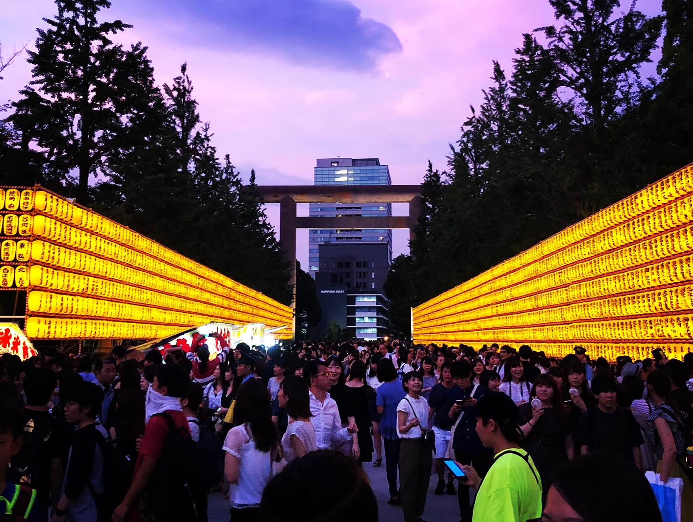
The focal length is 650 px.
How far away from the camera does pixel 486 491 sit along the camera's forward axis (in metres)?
3.19

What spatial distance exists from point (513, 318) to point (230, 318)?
56.9 ft

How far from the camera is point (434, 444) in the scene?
7.64 m

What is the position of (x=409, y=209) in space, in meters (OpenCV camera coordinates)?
(5.74, -4.69, 58.62)

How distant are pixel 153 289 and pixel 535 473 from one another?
20.5 metres

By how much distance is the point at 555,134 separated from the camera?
2491cm

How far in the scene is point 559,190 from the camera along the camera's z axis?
25.4m

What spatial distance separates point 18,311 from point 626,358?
19905 mm

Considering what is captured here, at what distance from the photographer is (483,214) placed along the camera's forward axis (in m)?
38.3

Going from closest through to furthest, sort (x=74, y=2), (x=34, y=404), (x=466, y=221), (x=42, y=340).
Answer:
(x=34, y=404) < (x=42, y=340) < (x=74, y=2) < (x=466, y=221)

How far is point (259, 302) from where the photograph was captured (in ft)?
147

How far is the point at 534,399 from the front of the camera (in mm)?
6172

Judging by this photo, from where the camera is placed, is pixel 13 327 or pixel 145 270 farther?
pixel 145 270

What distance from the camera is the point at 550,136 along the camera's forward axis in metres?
25.2

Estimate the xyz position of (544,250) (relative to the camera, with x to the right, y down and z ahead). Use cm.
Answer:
(617, -32, 2017)

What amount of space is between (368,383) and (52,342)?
1331 cm

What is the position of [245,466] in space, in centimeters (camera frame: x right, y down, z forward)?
(-69, 140, 440)

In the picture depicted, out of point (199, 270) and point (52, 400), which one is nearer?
point (52, 400)

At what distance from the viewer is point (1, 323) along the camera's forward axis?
1285 cm

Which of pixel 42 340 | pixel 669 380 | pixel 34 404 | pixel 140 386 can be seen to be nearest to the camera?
pixel 34 404

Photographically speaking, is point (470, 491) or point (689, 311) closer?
point (470, 491)

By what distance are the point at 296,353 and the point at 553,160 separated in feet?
48.0

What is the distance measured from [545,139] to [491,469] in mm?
24263
